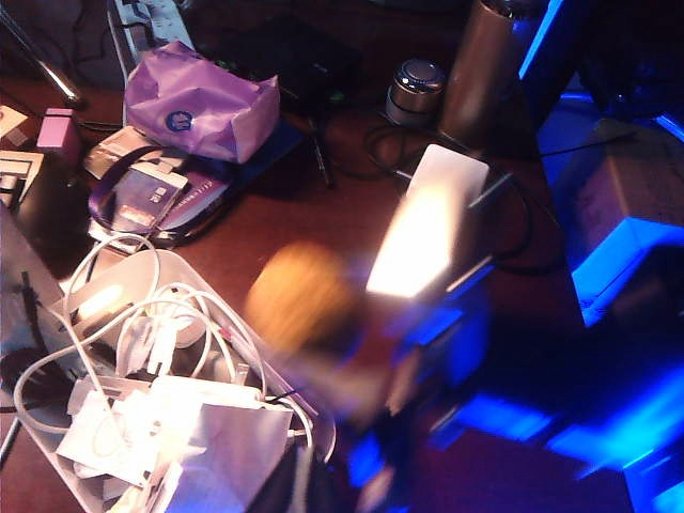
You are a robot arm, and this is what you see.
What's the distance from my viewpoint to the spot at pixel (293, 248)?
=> It's 519mm away.
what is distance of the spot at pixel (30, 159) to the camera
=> The camera is 479mm from the spot at pixel (30, 159).
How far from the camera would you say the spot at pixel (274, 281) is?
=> Looks like 494mm.
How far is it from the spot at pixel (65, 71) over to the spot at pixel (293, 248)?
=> 393mm or so.
